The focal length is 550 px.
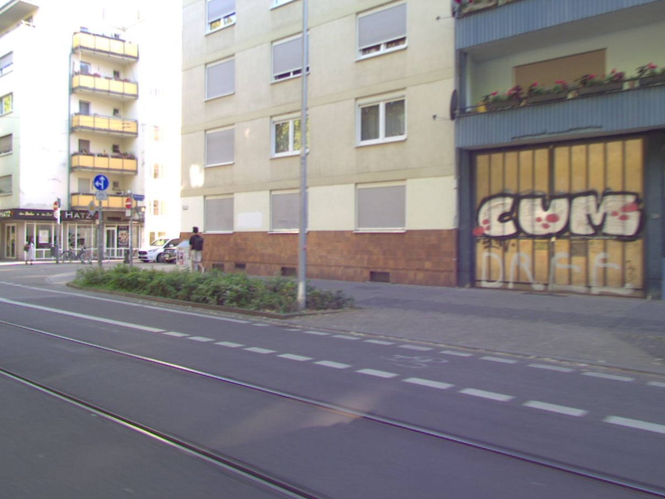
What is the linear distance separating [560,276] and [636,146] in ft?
11.4

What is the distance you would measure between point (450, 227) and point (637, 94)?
5.58 metres

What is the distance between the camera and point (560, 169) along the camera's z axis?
14018mm

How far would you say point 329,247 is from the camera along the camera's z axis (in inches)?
731

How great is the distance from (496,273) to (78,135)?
33492 millimetres

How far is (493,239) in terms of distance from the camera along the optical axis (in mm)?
15083

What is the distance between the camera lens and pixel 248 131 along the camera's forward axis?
2107 centimetres

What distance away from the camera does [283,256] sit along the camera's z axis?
65.4 ft

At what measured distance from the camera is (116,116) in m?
40.6

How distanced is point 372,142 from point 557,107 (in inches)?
231

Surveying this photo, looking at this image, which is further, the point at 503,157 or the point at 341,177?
the point at 341,177

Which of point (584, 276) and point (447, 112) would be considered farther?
point (447, 112)

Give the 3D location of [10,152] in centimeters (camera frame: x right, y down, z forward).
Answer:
(-2217, -649, 3636)

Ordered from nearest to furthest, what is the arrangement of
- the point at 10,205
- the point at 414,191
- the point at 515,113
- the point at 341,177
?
the point at 515,113
the point at 414,191
the point at 341,177
the point at 10,205

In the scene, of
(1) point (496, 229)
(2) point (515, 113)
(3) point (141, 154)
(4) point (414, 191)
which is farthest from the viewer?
(3) point (141, 154)

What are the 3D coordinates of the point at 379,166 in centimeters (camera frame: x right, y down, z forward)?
(148, -255, 1727)

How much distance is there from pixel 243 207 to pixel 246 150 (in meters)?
2.20

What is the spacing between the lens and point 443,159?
625 inches

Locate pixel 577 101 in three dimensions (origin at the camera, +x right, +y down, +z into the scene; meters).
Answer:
(5.82, -3.43, 13.12)

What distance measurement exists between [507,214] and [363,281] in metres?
5.04

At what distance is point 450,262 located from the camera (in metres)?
15.8

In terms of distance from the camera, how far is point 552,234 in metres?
14.2

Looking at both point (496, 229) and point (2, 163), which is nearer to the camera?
point (496, 229)
